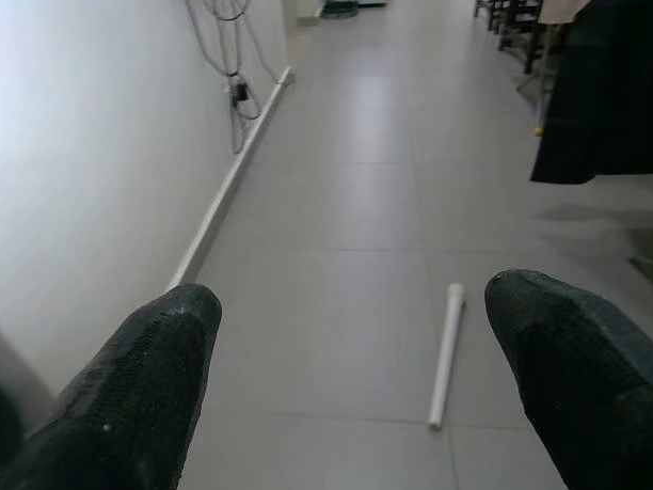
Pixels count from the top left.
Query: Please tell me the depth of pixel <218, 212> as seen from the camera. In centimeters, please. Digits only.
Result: 140.3
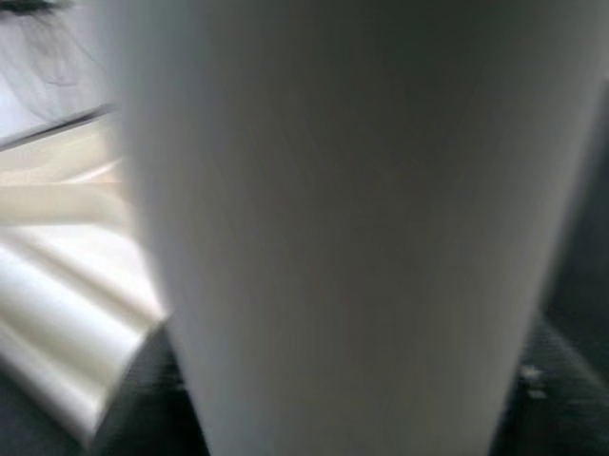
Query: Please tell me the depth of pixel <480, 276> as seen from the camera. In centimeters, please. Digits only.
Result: 5.7
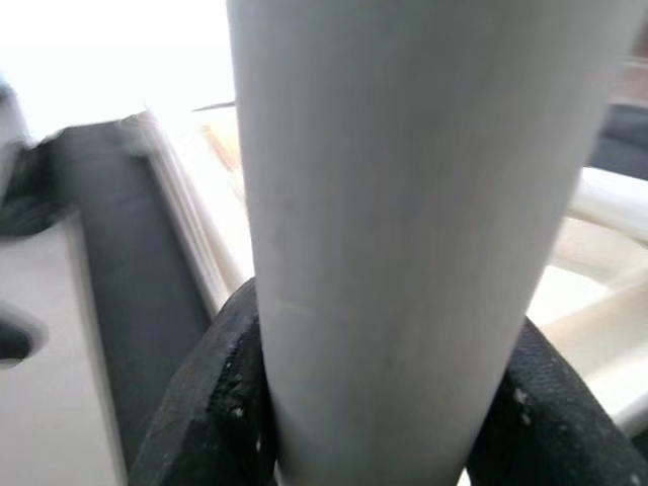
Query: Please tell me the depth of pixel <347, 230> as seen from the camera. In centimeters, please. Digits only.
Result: 4.8
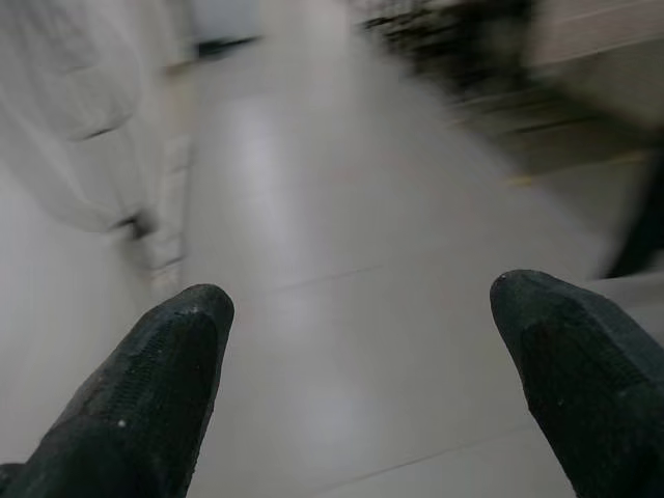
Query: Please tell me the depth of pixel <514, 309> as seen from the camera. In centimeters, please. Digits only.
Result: 8.9
